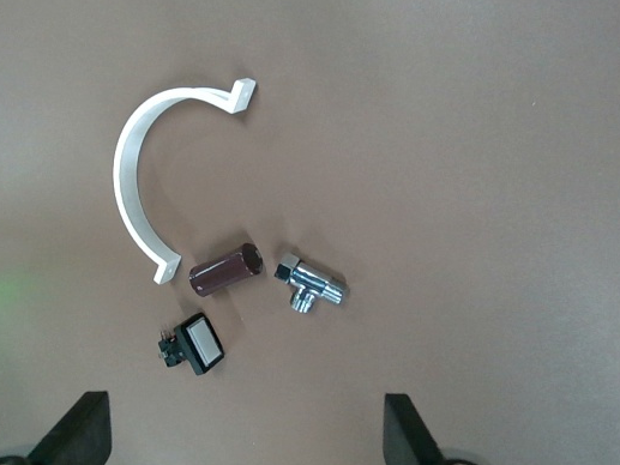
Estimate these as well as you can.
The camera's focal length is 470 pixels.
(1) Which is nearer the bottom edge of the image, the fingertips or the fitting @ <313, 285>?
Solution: The fingertips
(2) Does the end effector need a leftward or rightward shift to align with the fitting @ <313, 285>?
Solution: Right
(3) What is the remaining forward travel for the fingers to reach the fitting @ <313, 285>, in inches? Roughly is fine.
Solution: 9 inches
